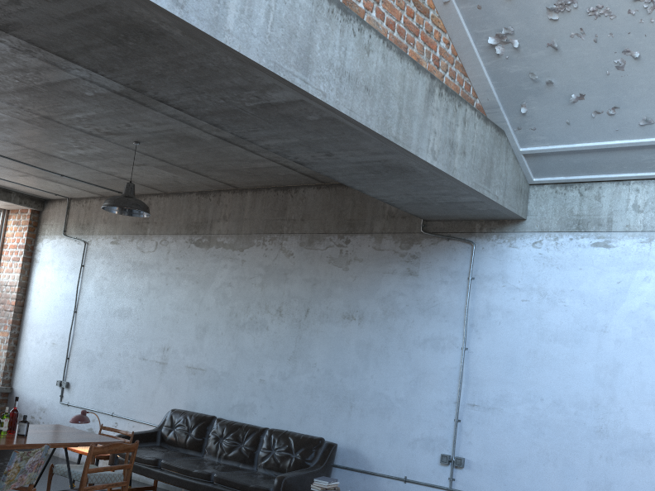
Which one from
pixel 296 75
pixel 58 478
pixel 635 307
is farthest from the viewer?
pixel 58 478

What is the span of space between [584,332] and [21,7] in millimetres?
5135

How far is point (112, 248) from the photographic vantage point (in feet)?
35.4

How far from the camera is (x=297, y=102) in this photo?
454cm

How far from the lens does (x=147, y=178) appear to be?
9.54 meters

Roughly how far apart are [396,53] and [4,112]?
4243 millimetres

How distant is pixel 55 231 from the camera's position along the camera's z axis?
11.7 metres

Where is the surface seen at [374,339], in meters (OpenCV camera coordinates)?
(0.50, 1.00, 7.81)

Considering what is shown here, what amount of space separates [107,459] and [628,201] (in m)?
6.37

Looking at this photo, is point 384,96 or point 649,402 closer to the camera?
point 384,96

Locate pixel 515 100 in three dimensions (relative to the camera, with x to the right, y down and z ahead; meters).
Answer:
(1.61, -1.24, 6.29)

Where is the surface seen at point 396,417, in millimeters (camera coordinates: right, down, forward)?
(709, 1761, 7465)

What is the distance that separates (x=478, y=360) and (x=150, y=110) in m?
3.86

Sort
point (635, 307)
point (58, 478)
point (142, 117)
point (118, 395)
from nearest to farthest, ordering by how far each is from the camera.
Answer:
point (635, 307) < point (142, 117) < point (58, 478) < point (118, 395)

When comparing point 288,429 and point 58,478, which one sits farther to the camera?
point 58,478

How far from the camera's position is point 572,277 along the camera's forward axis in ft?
21.9

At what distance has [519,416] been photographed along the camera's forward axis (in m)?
6.71

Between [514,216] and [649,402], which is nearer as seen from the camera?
[649,402]

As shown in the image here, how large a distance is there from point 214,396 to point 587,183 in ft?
16.5

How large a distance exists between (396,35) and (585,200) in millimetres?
2589

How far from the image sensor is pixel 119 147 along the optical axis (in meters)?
8.10

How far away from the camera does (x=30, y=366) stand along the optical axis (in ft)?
37.6

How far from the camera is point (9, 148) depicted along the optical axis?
28.8 feet
